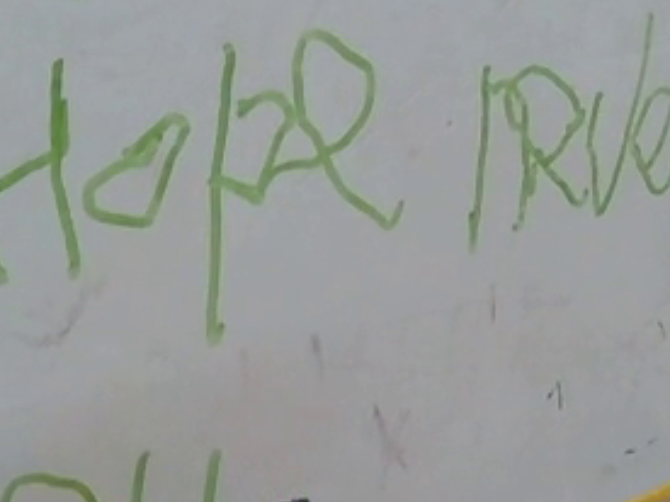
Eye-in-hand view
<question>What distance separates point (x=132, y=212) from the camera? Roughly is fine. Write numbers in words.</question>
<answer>one hundred ninety millimetres</answer>
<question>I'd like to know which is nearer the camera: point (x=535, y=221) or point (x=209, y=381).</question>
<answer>point (x=209, y=381)</answer>
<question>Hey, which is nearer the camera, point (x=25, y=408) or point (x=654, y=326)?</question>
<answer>point (x=25, y=408)</answer>
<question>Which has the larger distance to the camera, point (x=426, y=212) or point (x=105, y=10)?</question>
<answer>point (x=426, y=212)</answer>
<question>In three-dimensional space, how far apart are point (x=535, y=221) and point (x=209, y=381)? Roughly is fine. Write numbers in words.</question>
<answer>ninety-seven millimetres</answer>
